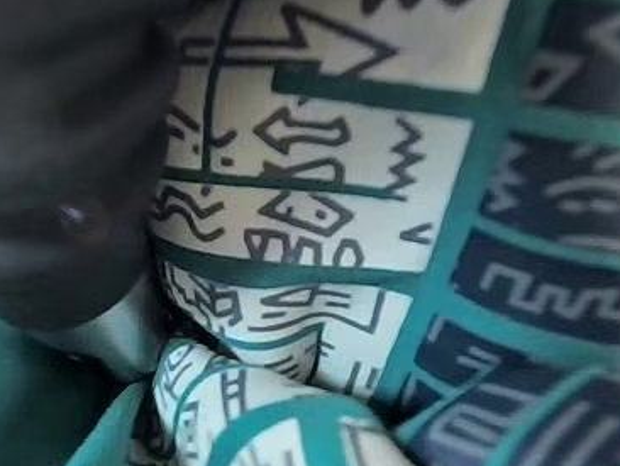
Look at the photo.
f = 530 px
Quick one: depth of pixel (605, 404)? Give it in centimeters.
8
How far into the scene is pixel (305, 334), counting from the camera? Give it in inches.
3
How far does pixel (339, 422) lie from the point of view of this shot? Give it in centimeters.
8
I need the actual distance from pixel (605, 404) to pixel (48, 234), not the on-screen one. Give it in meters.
0.09
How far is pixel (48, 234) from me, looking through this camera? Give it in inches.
3
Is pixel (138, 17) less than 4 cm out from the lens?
No
